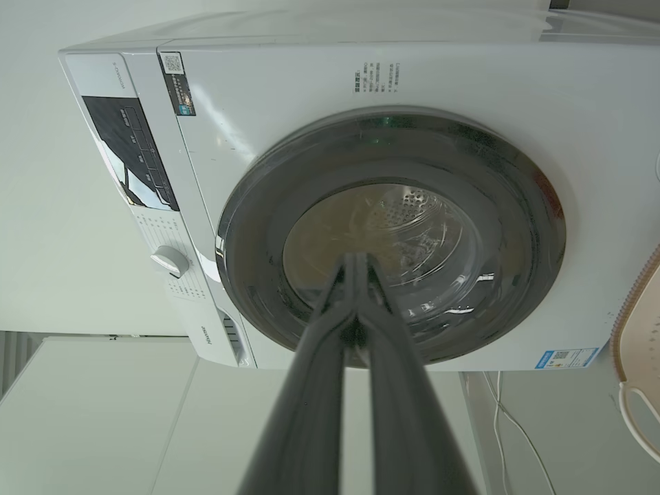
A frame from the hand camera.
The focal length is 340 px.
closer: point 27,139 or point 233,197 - point 233,197
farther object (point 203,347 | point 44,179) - point 44,179
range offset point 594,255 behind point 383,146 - 12.8cm
